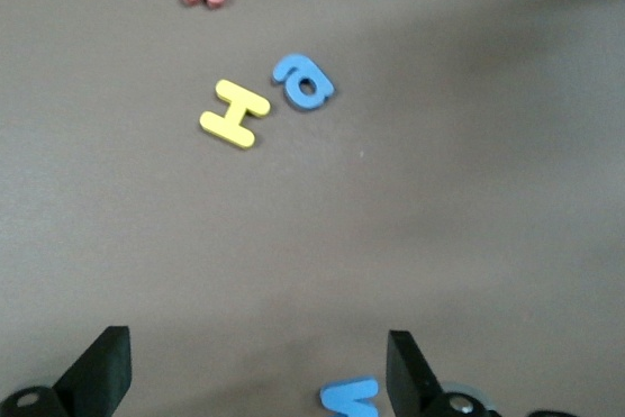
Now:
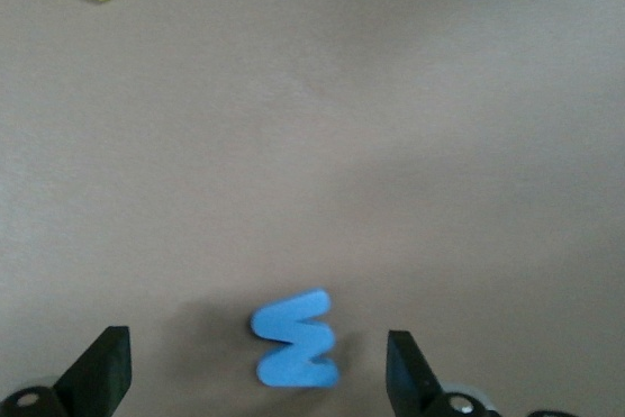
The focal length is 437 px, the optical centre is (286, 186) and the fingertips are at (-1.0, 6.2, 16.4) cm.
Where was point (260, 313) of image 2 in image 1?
[327, 389]
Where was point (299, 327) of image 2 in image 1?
[354, 404]
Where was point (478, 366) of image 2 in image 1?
out of view
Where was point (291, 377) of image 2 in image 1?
out of view
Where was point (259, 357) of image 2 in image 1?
out of view
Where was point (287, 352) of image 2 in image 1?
out of view
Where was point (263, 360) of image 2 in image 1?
out of view
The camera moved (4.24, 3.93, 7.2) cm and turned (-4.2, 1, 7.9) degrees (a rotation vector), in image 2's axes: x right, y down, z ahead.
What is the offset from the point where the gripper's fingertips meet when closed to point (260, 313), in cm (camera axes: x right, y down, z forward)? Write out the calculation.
Match in image 1: (327, 389)
Lens distortion: small
Without the rotation = (327, 389) rotated by (4.2, -1, -7.9) degrees = (343, 344)
Disparity in x = 343 - 260 = 83 px
Pixels from centre = 343 - 286 = 57 px
Depth = (focal length × move right - pixels from centre × move ahead) / disparity = (437 × 4.24 - 57 × 7.2) / 83 = (1852.88 - 410.4) / 83 = 1442.48 / 83 = 17.4 cm
Right of the camera = (x - centre x) × depth / focal length = (260 - 286) × 17.4 / 437 = -1.0 cm
Down from the camera = (y - centre y) × depth / focal length = (313 - 186) × 17.4 / 437 = 5.1 cm
From the fingertips = (right, down, depth) - fingertips = (-1.0, 5.1, 17.4) - (-1.0, 6.2, 16.4) = (0.0, -1.1, 1.0) cm
If I closed now, would that point be between the fingertips? maybe
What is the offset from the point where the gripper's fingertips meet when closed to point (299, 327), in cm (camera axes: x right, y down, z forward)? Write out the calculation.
Match in image 1: (354, 404)
Lens distortion: small
Without the rotation = (354, 404) rotated by (4.2, -1, -7.9) degrees = (370, 355)
Disparity in x = 370 - 299 = 71 px
Pixels from centre = 370 - 286 = 84 px
Depth = (focal length × move right - pixels from centre × move ahead) / disparity = (437 × 4.24 - 84 × 7.2) / 71 = (1852.88 - 604.8) / 71 = 1248.08 / 71 = 17.6 cm
Right of the camera = (x - centre x) × depth / focal length = (299 - 286) × 17.6 / 437 = 0.5 cm
Down from the camera = (y - centre y) × depth / focal length = (327 - 186) × 17.6 / 437 = 5.7 cm
From the fingertips = (right, down, depth) - fingertips = (0.5, 5.7, 17.6) - (-1.0, 6.2, 16.4) = (1.5, -0.5, 1.2) cm
If I closed now, would that point be between the fingertips? maybe
